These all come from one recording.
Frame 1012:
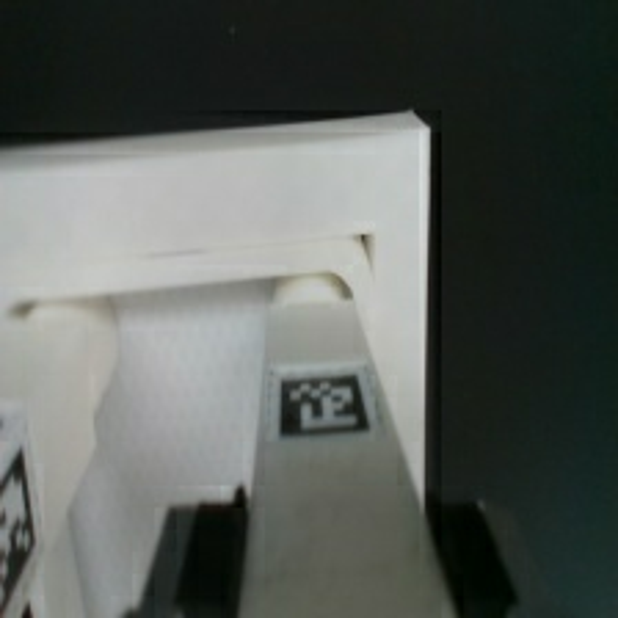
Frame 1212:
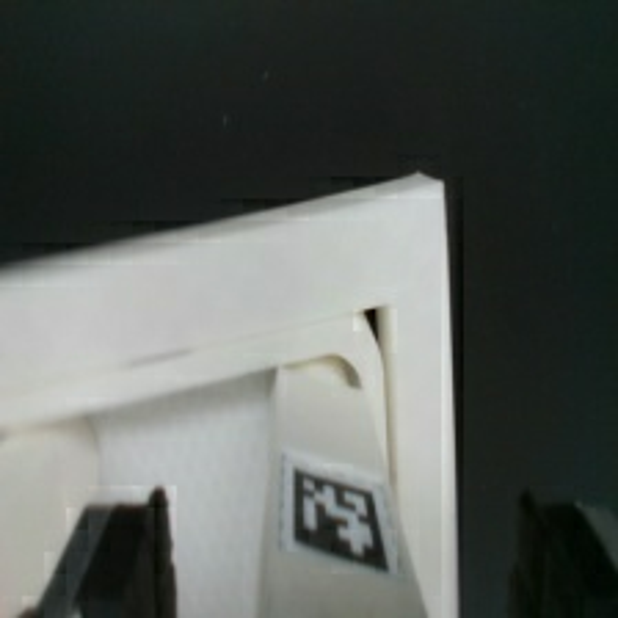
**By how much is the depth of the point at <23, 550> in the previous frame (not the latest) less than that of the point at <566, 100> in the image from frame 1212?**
1.6 inches.

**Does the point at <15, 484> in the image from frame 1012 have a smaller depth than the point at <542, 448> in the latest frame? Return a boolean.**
True

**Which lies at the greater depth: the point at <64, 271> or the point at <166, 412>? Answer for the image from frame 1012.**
The point at <166, 412>.

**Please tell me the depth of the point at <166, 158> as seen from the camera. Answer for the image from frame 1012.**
Around 6.1 inches.

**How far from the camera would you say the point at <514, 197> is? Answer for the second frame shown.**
Around 6.7 inches.

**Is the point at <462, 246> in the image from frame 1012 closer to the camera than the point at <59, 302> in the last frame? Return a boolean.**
False

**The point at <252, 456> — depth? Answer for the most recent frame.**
Around 6.9 inches.

